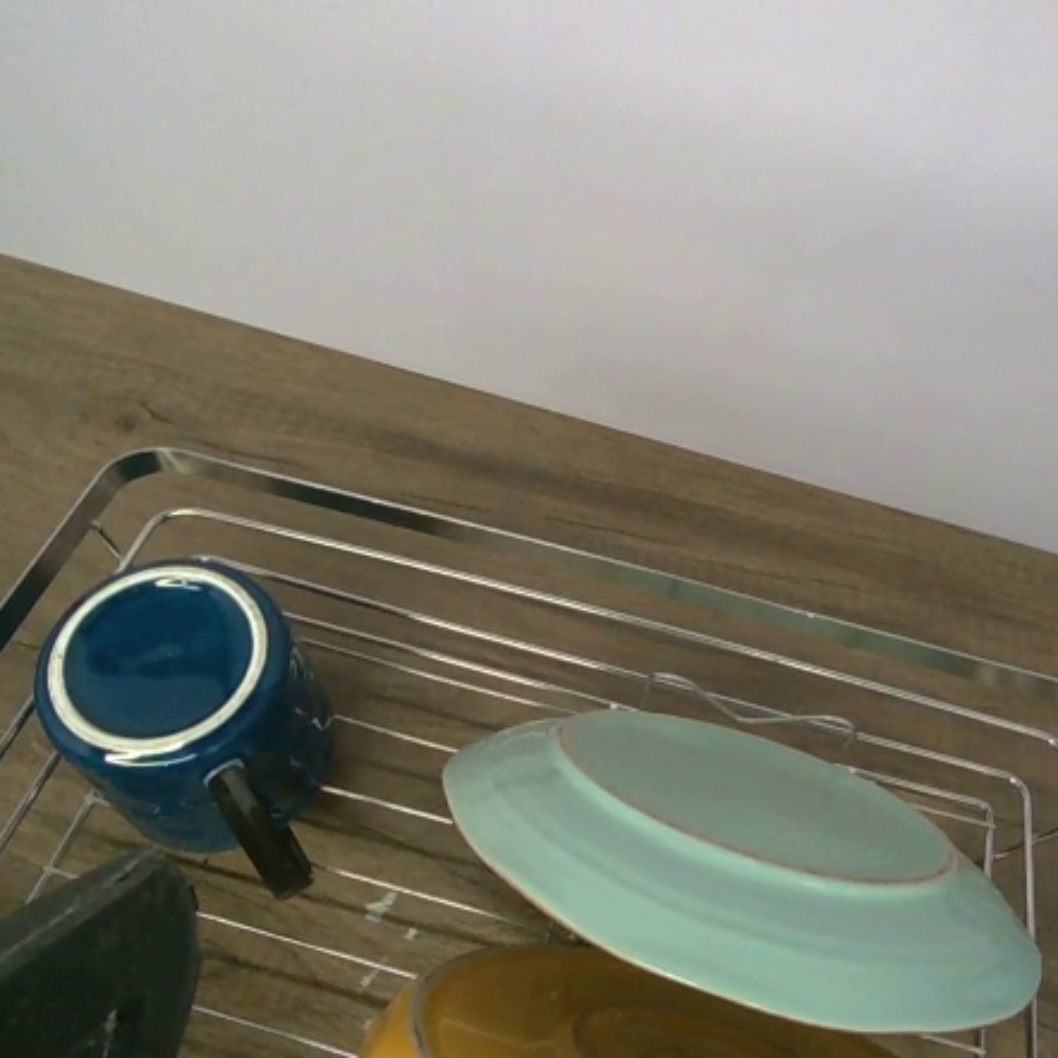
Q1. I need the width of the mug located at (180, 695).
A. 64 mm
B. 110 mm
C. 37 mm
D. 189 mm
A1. B

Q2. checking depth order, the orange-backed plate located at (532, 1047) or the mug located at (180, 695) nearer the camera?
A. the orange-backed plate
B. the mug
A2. A

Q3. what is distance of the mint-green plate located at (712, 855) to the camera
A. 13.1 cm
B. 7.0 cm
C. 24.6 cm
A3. C

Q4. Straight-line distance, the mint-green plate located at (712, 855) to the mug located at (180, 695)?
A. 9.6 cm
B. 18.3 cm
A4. B

